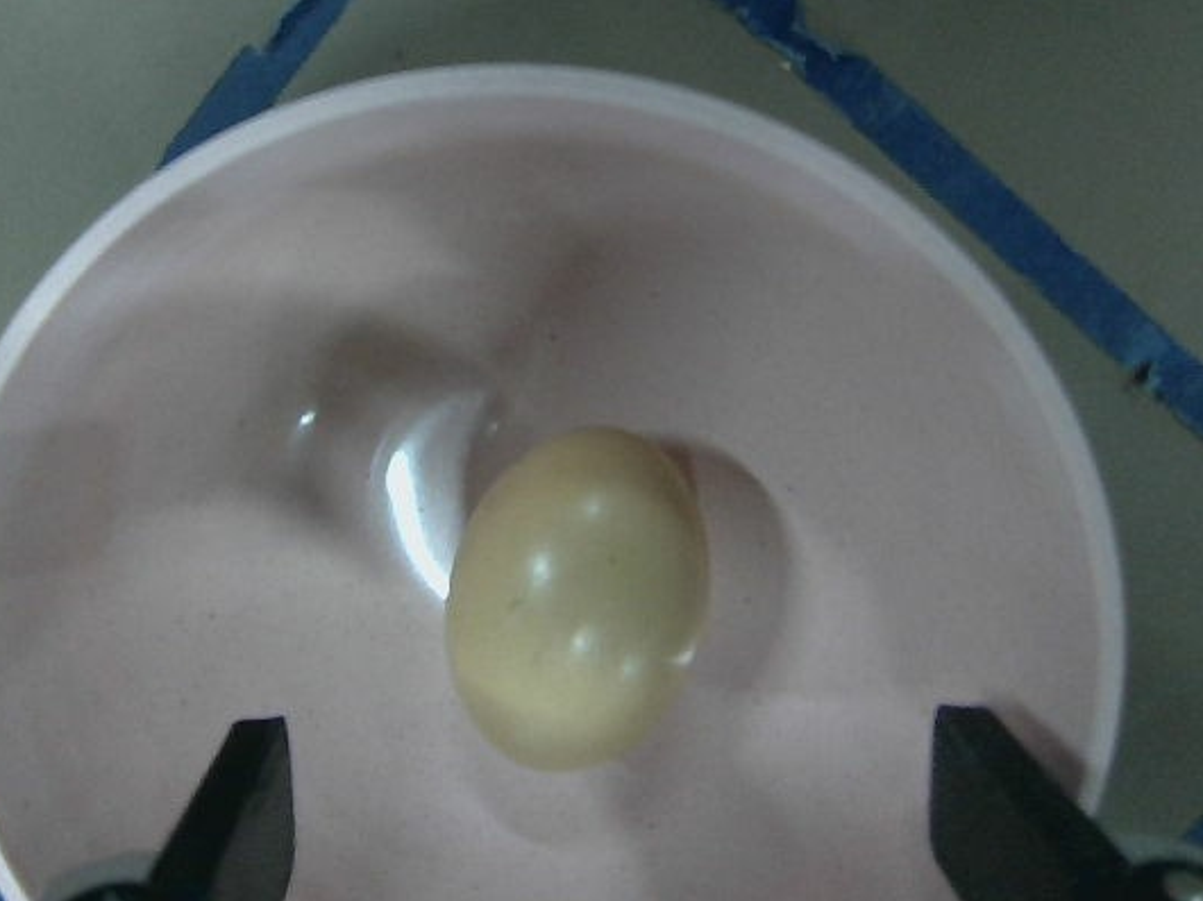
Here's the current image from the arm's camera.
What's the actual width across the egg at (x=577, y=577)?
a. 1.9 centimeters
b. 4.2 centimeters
b
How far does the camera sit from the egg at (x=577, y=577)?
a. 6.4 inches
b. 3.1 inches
a
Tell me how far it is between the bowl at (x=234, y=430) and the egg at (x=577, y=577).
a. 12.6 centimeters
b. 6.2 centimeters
b
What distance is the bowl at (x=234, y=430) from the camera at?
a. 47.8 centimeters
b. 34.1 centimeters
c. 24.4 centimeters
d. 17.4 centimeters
d
